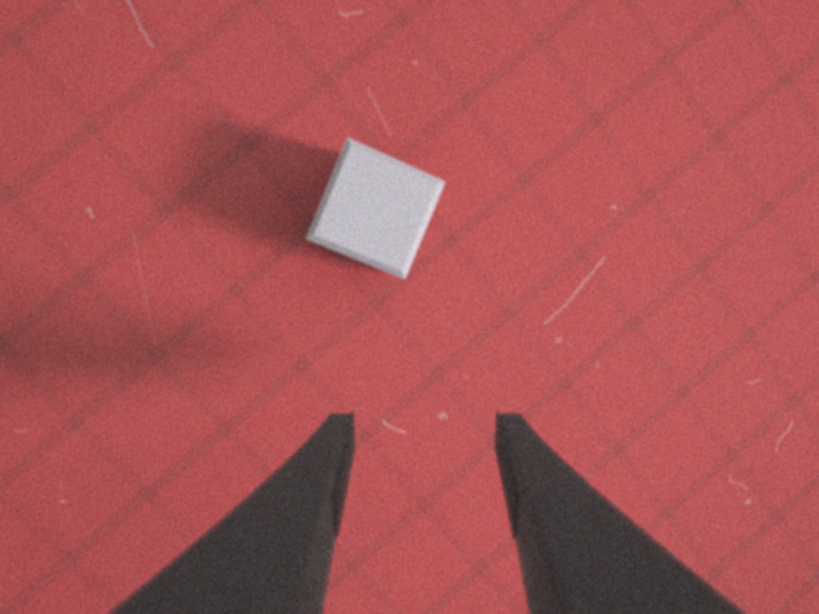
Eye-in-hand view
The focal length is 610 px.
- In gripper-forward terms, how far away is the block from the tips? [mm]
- around 19 millimeters
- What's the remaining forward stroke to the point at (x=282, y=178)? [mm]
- around 40 millimeters
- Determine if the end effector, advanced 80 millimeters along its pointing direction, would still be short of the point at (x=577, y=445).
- nope
